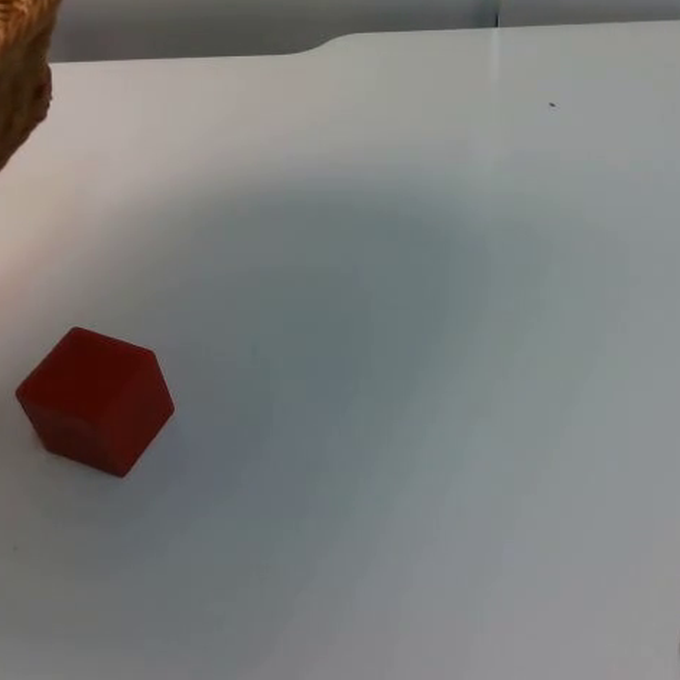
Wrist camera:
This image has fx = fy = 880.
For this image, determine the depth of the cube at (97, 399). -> About 16.9 inches from the camera.
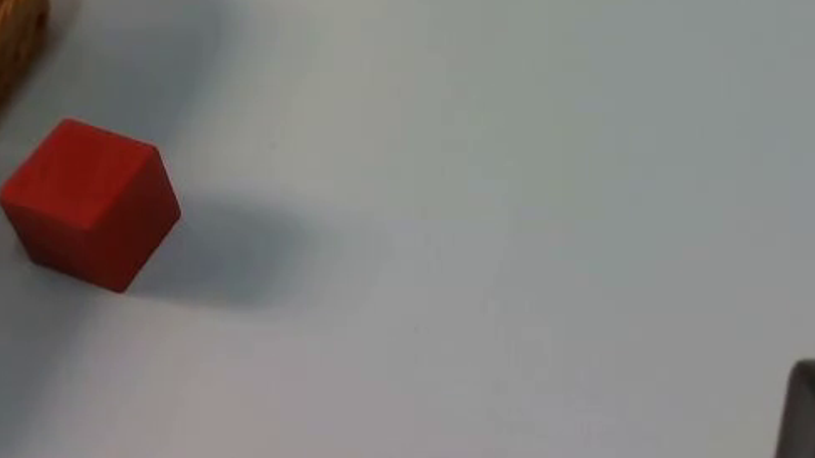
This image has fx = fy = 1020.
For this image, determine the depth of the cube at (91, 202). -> About 16.9 inches from the camera.
